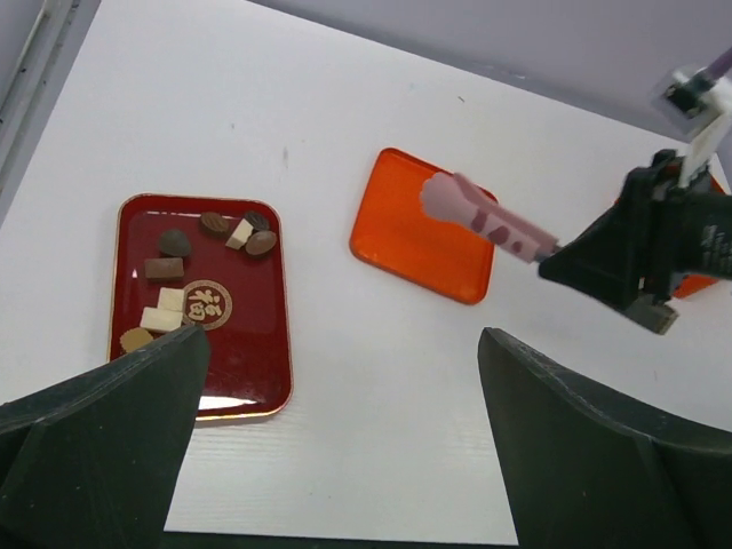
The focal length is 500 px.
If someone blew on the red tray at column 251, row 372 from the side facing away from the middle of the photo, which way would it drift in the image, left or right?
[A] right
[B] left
A

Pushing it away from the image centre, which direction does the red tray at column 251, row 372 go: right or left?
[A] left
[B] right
A

